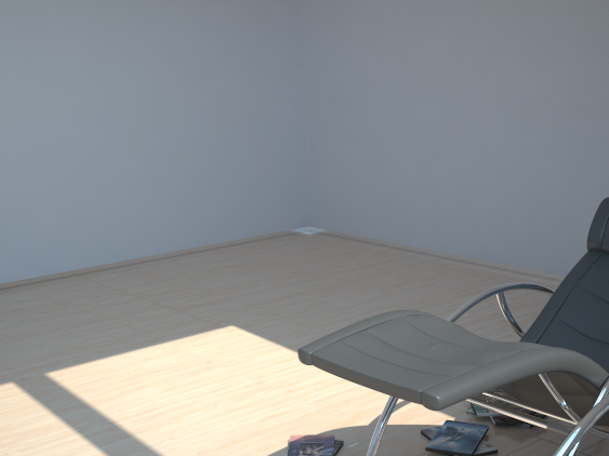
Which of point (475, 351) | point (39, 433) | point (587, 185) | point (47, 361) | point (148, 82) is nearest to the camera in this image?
point (475, 351)

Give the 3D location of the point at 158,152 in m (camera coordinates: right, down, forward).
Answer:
(-1.16, -0.60, 7.58)

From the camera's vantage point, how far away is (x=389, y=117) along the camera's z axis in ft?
25.4

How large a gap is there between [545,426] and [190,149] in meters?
5.07

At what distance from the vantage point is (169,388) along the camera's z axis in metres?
4.83

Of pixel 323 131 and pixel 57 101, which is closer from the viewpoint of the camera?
pixel 57 101

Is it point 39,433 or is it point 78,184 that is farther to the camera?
point 78,184

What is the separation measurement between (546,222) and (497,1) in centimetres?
161

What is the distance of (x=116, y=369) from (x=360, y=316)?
5.25 ft

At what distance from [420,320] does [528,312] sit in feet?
8.99

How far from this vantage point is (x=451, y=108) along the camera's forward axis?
722 cm

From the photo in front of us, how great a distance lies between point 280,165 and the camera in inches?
331

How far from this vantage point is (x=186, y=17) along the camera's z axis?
299 inches

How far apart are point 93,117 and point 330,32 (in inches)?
86.8

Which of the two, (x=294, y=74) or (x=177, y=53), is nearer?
(x=177, y=53)

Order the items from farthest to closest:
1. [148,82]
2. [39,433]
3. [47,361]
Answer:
[148,82], [47,361], [39,433]

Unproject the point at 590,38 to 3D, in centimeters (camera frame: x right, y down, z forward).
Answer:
(188, -125, 623)

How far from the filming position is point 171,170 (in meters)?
7.69

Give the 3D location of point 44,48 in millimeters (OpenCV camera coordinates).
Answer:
(-1870, -1297, 6851)

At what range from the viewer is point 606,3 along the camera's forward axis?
6.10m

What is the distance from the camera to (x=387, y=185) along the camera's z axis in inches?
310

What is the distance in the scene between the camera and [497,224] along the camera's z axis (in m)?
7.06

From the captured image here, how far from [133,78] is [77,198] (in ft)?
3.34
